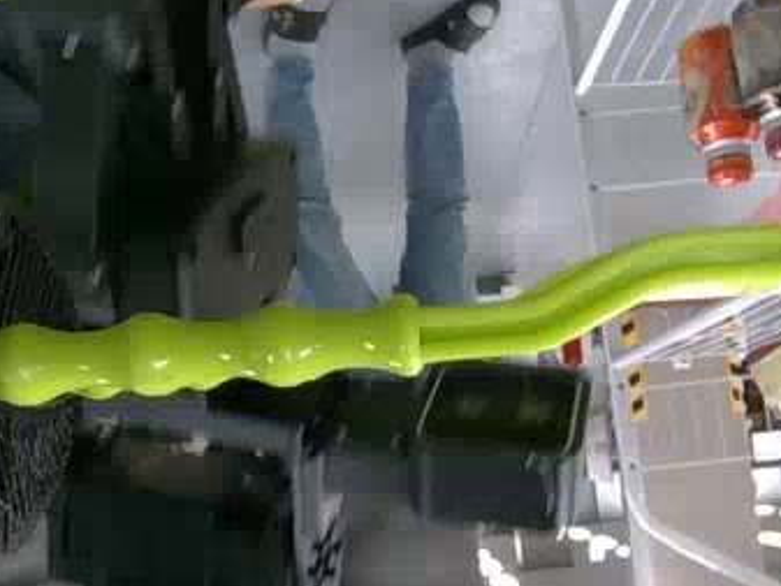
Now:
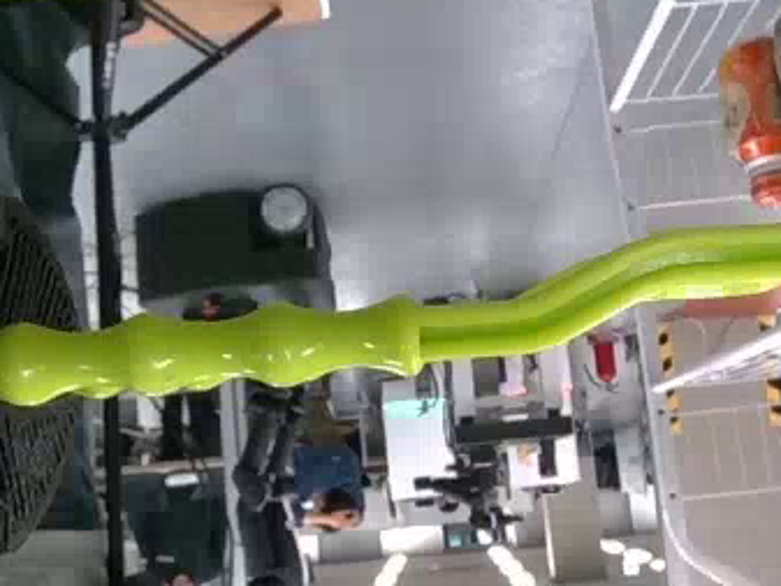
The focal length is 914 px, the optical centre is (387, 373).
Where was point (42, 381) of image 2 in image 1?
moved
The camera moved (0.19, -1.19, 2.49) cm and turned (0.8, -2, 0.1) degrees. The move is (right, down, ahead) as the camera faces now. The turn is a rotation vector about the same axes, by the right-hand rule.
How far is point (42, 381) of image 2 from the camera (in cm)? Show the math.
Match in image 1: it moved, so can't triangulate
Estimated depth: about 14.7 cm
